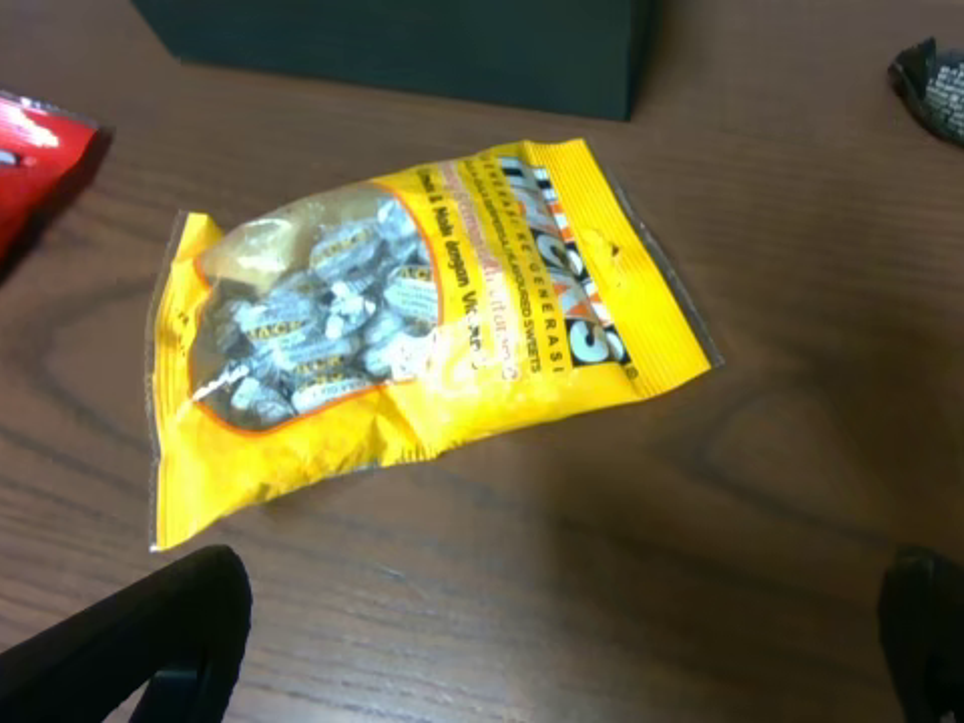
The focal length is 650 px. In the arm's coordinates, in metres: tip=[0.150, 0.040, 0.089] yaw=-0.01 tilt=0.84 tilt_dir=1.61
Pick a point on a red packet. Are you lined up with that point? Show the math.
Red packet: pixel (7, 143)
Spot straight below the gripper: (582, 621)
Offset right in the picture ~ -0.217 m
Offset up in the picture ~ 0.166 m
Picture right, in the arm's axes = (cos(yaw), sin(yaw)) = (cos(-0.01), sin(-0.01)) = (1.000, -0.010)
Picture up, in the arm's axes = (-sin(yaw), cos(yaw)) = (0.010, 1.000)
Move = offset right * picture right + offset up * picture up = -0.217 * (1.000, -0.010) + 0.166 * (0.010, 1.000) = (-0.215, 0.168) m
Goal = tip + move = (0.150, 0.040) + (-0.215, 0.168) = (-0.065, 0.208) m
Length of the move = sqrt((-0.215)**2 + 0.168**2) = 0.273 m
Lined up (within 0.02 m)? 0.273 >= 0.02, so no
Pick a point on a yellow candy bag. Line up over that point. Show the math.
Yellow candy bag: pixel (442, 308)
Spot straight below the gripper: (582, 621)
Offset right in the picture ~ -0.038 m
Offset up in the picture ~ 0.083 m
Picture right, in the arm's axes = (cos(yaw), sin(yaw)) = (cos(-0.01), sin(-0.01)) = (1.000, -0.010)
Picture up, in the arm's axes = (-sin(yaw), cos(yaw)) = (0.010, 1.000)
Move = offset right * picture right + offset up * picture up = -0.038 * (1.000, -0.010) + 0.083 * (0.010, 1.000) = (-0.037, 0.083) m
Goal = tip + move = (0.150, 0.040) + (-0.037, 0.083) = (0.113, 0.123) m
Length of the move = sqrt((-0.037)**2 + 0.083**2) = 0.091 m
Lined up to begin with (within 0.02 m)? 0.091 >= 0.02, so no
